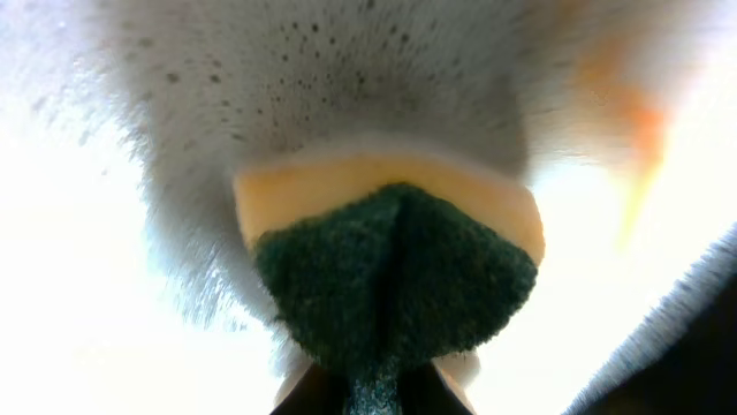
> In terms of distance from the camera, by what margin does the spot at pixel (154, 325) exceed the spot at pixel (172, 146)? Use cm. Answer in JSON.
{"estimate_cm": 2.3}
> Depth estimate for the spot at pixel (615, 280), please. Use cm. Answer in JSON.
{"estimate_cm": 9.7}
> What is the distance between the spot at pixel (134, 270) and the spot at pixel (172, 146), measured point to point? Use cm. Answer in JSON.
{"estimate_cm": 3.2}
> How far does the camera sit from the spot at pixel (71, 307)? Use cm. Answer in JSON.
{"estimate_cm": 8.3}
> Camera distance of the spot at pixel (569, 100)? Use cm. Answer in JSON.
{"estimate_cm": 7.0}
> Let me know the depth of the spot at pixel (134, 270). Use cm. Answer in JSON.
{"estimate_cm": 8.0}
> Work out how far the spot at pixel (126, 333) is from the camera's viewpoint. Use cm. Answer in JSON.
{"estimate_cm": 8.9}
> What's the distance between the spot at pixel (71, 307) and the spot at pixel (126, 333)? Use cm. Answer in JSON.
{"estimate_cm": 1.3}
